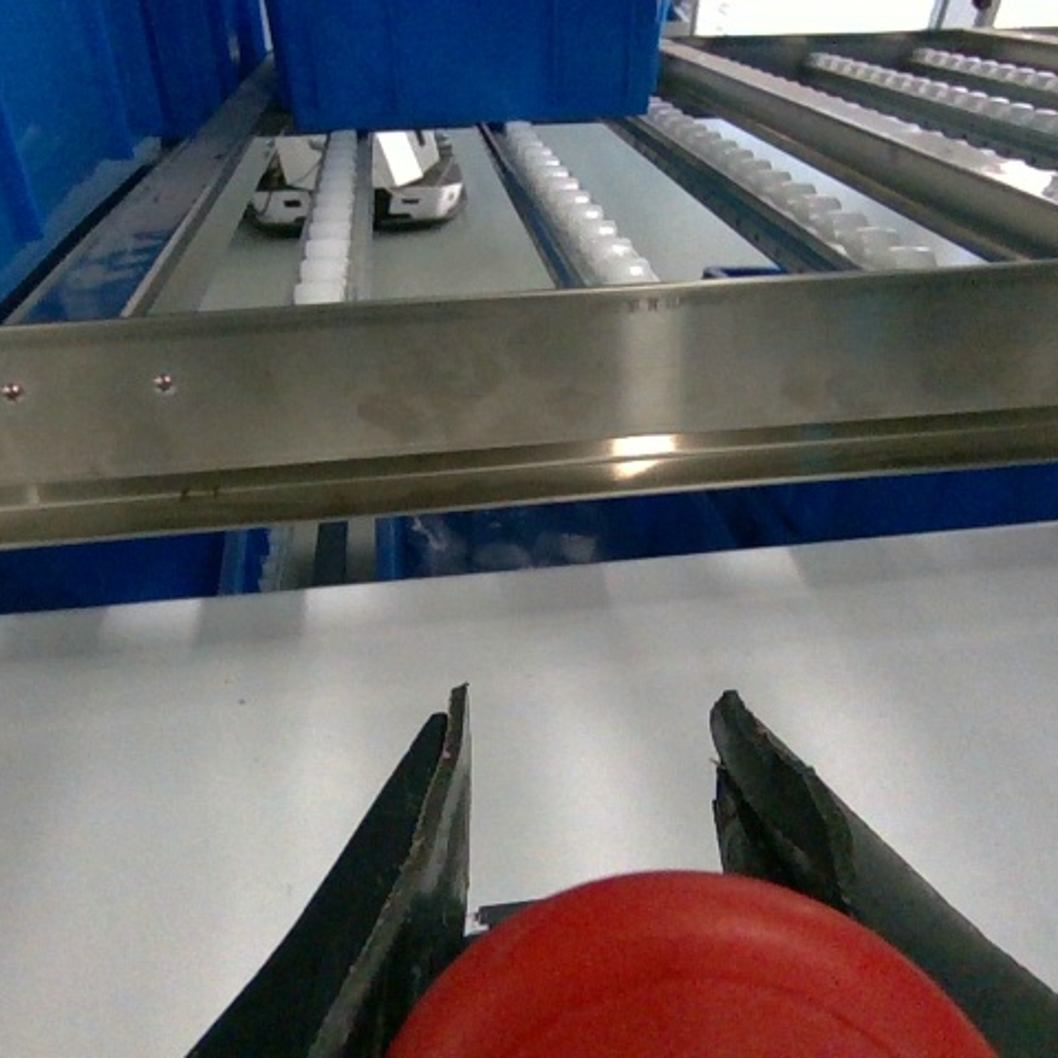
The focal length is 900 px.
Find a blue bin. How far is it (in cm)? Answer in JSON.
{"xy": [364, 65], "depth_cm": 73.9}
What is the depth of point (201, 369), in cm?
34.0
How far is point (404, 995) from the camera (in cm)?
6.9
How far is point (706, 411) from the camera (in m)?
0.380
